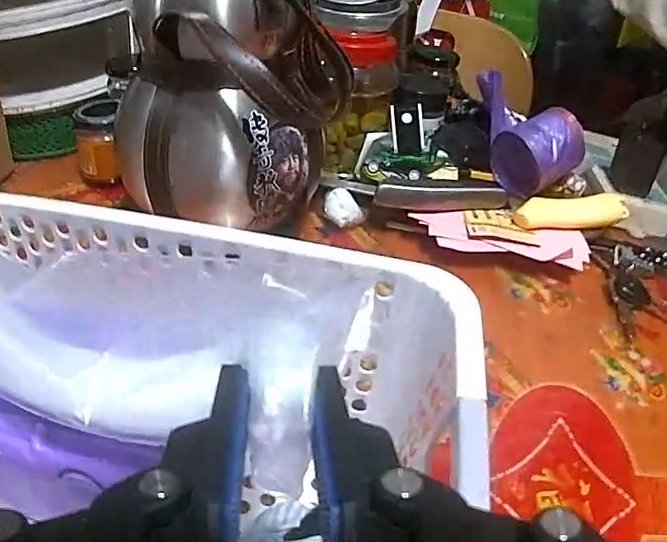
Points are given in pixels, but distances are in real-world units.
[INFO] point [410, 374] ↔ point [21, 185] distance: 44.0 cm.
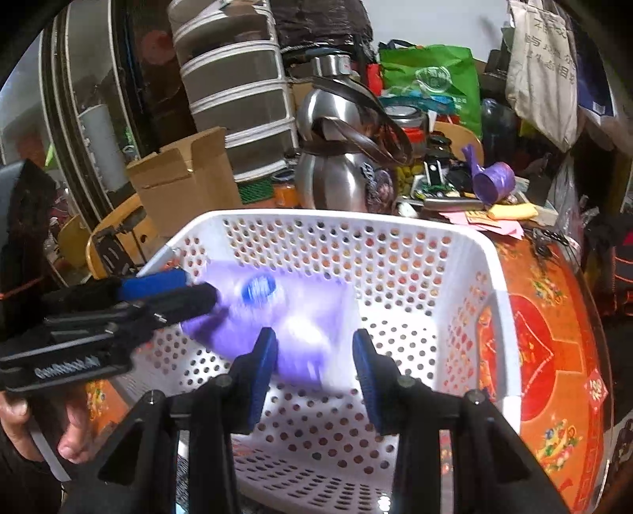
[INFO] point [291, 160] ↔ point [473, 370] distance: 47.2 cm.
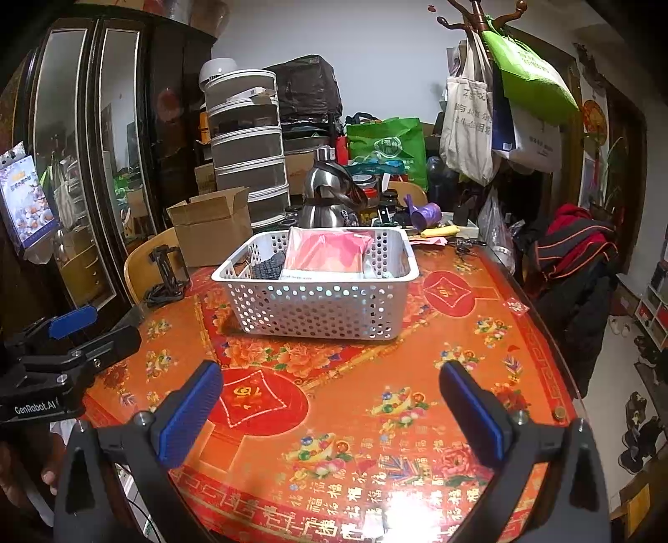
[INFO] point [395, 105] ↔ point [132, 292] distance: 155.6 cm.
